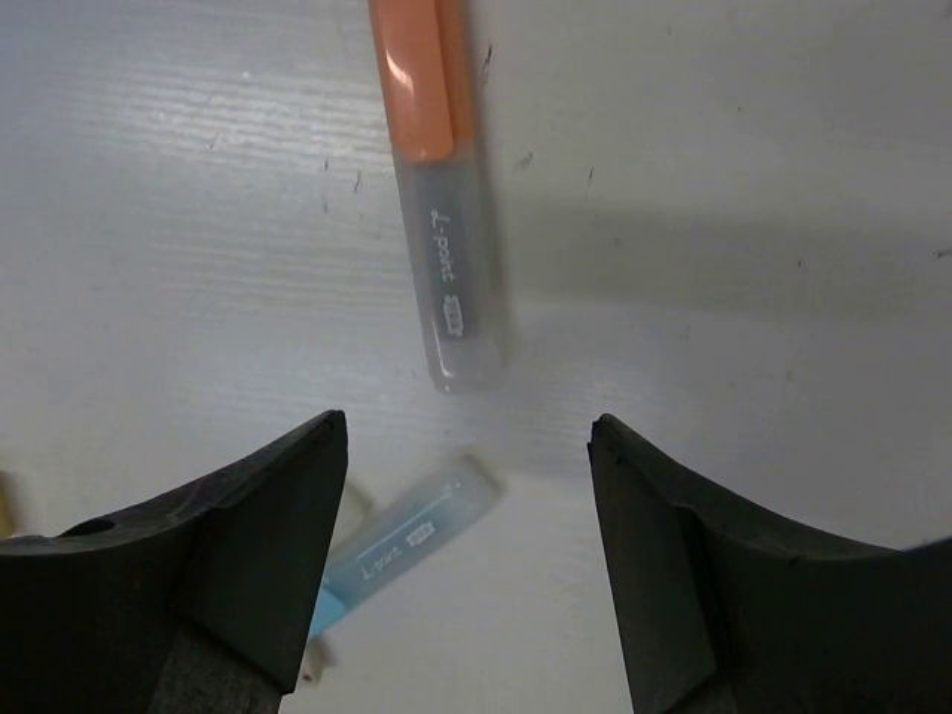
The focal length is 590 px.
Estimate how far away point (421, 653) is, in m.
0.250
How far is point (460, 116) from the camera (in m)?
0.159
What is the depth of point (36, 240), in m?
0.195
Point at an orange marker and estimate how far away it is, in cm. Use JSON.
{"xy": [418, 33], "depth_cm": 14.7}
